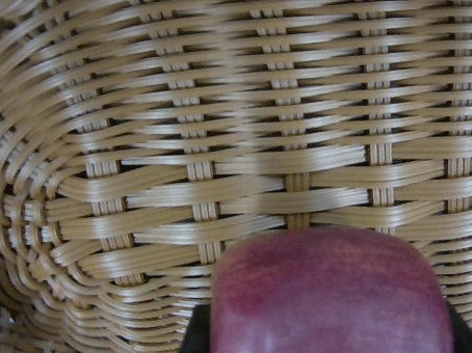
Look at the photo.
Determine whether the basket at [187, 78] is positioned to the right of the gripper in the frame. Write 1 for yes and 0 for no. 0
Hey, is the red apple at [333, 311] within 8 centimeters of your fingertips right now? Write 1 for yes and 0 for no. 1
